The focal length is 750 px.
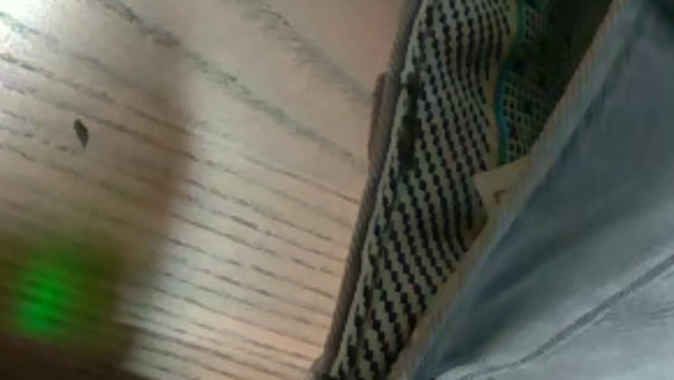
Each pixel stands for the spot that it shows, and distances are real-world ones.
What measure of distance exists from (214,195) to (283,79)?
0.036 metres

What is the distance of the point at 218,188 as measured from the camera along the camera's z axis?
187mm

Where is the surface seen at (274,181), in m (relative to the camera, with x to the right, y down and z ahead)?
(-0.015, -0.002, 0.188)

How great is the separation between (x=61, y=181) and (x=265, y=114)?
5.0 centimetres

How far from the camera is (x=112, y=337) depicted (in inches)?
8.40

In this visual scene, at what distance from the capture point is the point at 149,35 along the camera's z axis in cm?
16.0

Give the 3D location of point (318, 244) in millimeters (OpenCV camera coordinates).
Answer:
(-5, 14, 203)

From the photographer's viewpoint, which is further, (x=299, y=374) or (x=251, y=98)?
(x=299, y=374)

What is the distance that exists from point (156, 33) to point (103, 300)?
0.080 meters

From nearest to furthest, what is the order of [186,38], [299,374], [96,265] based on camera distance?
[186,38] < [96,265] < [299,374]

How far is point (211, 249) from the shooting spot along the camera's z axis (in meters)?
0.199

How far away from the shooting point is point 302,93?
0.570ft

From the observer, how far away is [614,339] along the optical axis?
0.721 feet

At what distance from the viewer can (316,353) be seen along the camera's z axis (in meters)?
0.230

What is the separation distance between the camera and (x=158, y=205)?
18.8 centimetres

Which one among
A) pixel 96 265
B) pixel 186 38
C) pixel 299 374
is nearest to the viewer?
pixel 186 38

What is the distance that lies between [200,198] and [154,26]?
4.7 centimetres

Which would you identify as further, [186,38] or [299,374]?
[299,374]

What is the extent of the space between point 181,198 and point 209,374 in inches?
2.65

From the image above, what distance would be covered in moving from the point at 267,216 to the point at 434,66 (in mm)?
95

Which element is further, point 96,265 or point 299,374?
point 299,374

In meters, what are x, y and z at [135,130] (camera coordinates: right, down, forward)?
(-0.046, -0.014, 0.174)

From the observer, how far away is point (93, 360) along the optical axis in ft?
0.716
